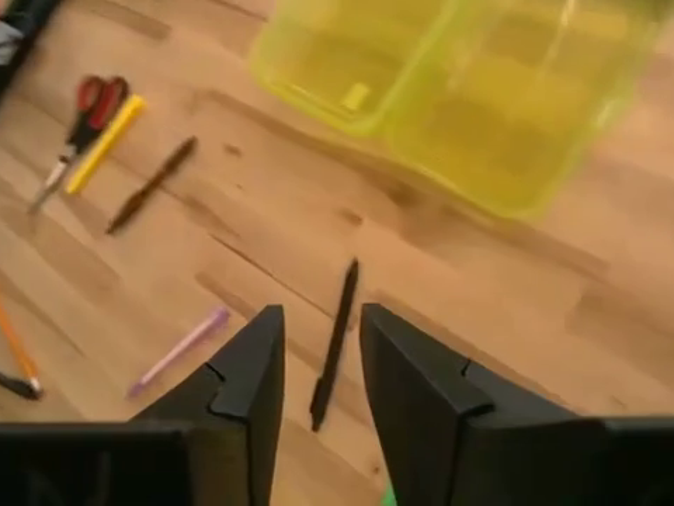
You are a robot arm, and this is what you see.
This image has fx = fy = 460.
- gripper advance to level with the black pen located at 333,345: 23.4 cm
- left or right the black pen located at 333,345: right
